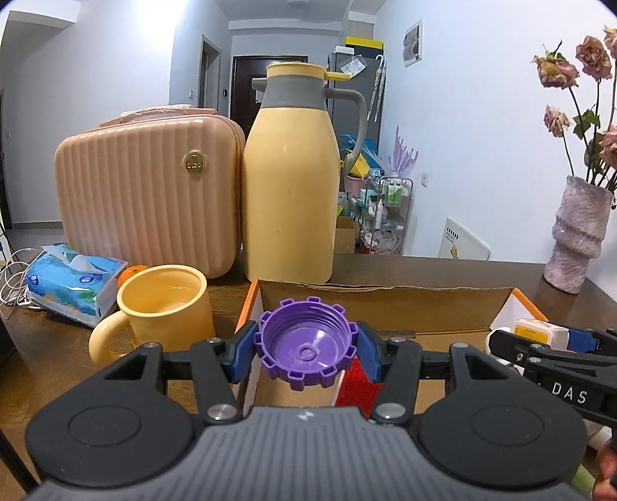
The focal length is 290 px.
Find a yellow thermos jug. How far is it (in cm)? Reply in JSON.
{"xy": [292, 159], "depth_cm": 34.2}
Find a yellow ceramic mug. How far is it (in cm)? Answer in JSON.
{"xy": [164, 303], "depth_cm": 29.7}
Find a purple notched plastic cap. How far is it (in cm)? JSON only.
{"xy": [305, 341], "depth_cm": 15.0}
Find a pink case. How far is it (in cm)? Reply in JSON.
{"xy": [131, 202], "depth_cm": 33.9}
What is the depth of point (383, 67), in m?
2.370
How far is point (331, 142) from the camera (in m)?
0.365
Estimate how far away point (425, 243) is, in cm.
169.6
